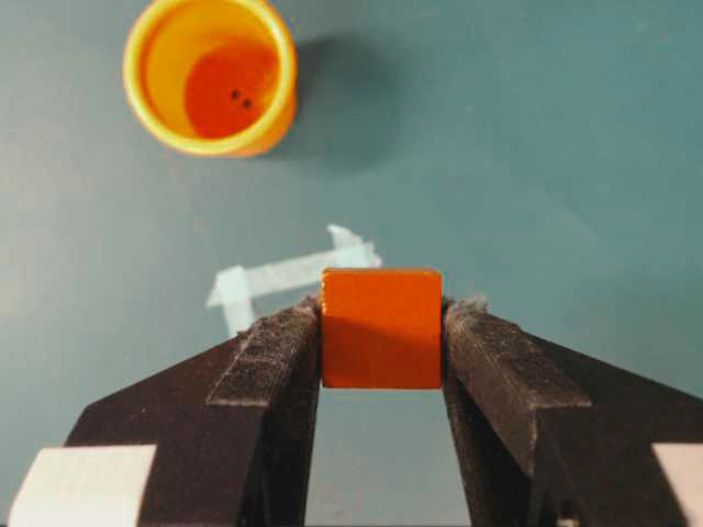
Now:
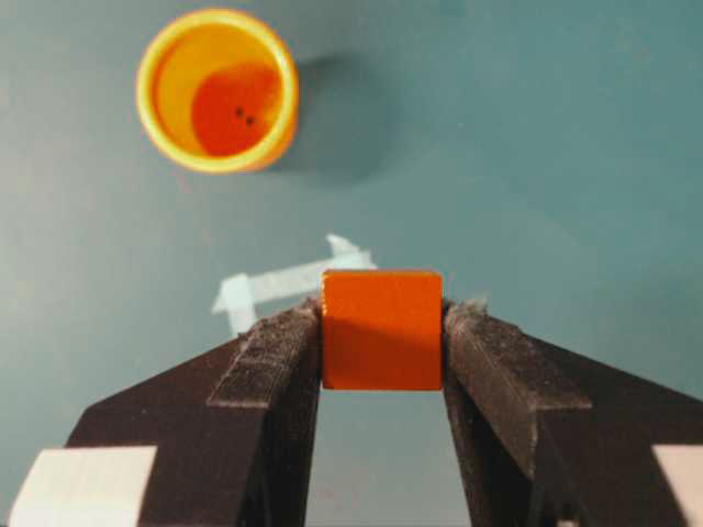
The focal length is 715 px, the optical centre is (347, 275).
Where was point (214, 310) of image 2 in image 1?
[209, 304]
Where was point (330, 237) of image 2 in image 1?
[330, 227]
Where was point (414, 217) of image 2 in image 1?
[419, 207]
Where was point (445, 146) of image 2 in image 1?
[452, 132]
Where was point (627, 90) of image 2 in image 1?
[646, 74]
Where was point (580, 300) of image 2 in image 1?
[594, 296]
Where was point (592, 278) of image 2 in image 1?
[607, 272]
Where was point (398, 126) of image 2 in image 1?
[402, 111]
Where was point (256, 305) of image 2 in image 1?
[253, 299]
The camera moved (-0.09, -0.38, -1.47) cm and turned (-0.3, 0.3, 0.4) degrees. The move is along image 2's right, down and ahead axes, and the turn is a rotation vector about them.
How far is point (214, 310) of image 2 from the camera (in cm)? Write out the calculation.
Match in image 1: (209, 304)
Lens distortion: small
Without the rotation = (209, 304) rotated by (0.3, -0.3, -0.4) degrees = (205, 301)
Parallax in x = 205 - 214 = -9 px, too small to triangulate
Depth ≈ 28.1 cm
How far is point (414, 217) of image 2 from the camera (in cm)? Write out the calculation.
Match in image 1: (419, 207)
Lens distortion: small
Without the rotation = (419, 207) rotated by (0.3, -0.3, -0.4) degrees = (415, 203)
Parallax in y = 203 - 217 = -14 px
Pixels from centre = 203 - 275 = -72 px
Depth = (focal length × move down - pixels from centre × move ahead) / parallax = (715 × (-0.38) - (-72) × (-1.47)) / (-14) = (-271.7 - 105.84) / (-14) = -377.54 / (-14) = 27.0 cm
